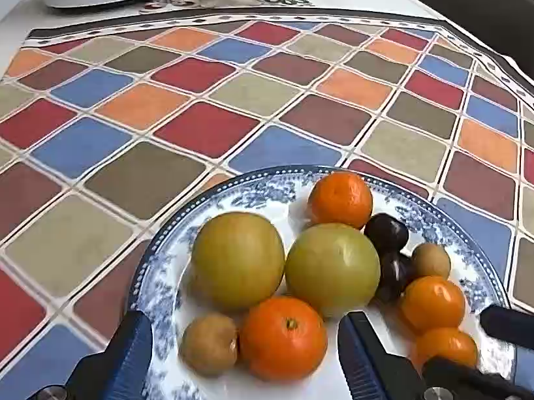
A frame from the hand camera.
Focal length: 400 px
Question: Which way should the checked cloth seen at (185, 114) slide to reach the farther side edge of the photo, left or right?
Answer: Right.

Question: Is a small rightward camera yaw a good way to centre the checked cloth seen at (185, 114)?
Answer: No.

